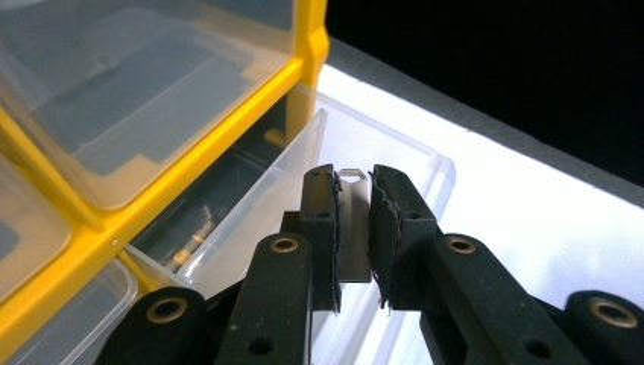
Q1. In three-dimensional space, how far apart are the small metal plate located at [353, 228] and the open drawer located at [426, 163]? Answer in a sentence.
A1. It's about 4in.

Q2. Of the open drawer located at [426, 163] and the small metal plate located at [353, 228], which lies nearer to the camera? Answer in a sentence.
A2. The small metal plate sits closer.

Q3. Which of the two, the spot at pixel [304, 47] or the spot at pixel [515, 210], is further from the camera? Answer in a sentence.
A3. The farther one is the spot at pixel [515, 210].

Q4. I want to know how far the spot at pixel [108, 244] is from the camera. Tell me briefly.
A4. 4in, roughly.

